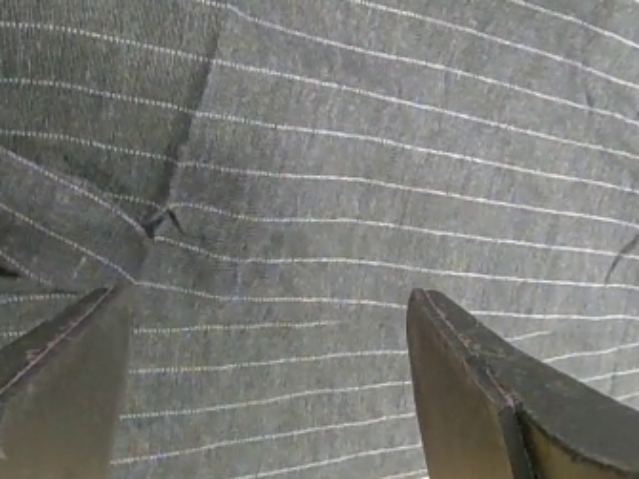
Prompt: Depth check: which is nearer the camera, the spot at pixel (290, 334) or the spot at pixel (111, 170)?
Response: the spot at pixel (111, 170)

Prompt: Camera-to-spot at pixel (472, 327) range? Round it. Don't use digits.
Response: twelve centimetres

Prompt: Which of the spot at pixel (565, 14) and the spot at pixel (172, 109) is the camera farther from?
Response: the spot at pixel (565, 14)

Prompt: Give the depth of the spot at pixel (252, 136) relative to the camera. Round it. Don't use digits.
Response: nineteen centimetres

Prompt: What distance separates the spot at pixel (472, 327) from the spot at pixel (227, 128)? Round it. Don't use digits.
Response: nine centimetres

Prompt: Find the depth of the spot at pixel (227, 128). Round it. Don't use digits.
Response: nineteen centimetres

